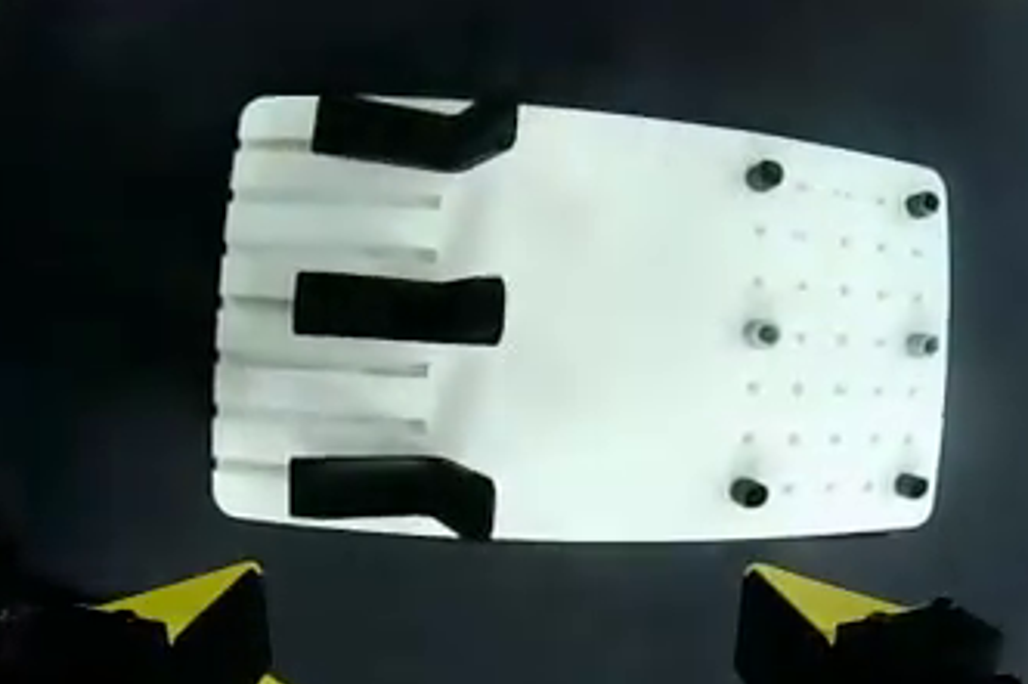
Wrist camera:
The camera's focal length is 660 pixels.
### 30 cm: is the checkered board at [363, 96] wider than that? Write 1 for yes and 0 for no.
no checkered board in this image

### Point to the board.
[605, 372]

